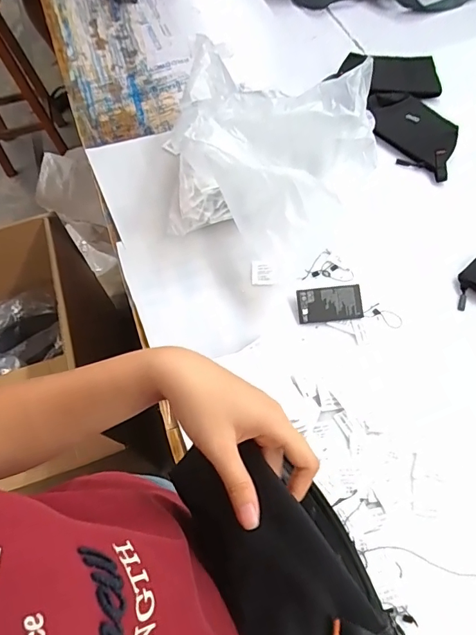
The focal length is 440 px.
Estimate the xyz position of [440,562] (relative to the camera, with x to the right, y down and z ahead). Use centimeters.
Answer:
(22.2, 26.8, 47.9)

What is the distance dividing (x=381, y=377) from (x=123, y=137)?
0.659m

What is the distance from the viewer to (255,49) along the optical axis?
1.016m

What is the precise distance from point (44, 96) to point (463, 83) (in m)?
1.707

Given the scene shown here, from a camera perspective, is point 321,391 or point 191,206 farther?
point 191,206

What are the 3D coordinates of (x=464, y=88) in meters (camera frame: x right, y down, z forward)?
(0.572, -0.577, 1.111)

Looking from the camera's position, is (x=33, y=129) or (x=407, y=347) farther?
(x=33, y=129)

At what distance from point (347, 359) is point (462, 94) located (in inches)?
35.83

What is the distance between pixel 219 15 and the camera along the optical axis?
1092 mm

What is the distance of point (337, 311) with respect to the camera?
24.59 inches

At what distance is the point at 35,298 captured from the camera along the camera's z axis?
1.164 metres

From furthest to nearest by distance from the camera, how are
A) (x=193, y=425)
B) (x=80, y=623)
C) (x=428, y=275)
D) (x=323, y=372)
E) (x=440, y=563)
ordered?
(x=428, y=275)
(x=323, y=372)
(x=440, y=563)
(x=193, y=425)
(x=80, y=623)

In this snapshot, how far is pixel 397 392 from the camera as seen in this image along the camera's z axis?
0.571 meters

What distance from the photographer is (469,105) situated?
1128 mm

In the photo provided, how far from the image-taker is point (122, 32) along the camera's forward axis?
1049 mm

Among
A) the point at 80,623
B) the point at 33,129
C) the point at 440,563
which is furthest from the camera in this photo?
the point at 33,129

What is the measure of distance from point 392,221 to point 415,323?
172mm

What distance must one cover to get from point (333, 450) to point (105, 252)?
3.027 feet

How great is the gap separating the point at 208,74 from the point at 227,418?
2.106 feet

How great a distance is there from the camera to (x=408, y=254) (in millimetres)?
665

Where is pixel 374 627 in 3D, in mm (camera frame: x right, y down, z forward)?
(82, 187, 264)

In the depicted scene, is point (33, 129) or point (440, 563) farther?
point (33, 129)

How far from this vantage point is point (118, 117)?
0.886 metres
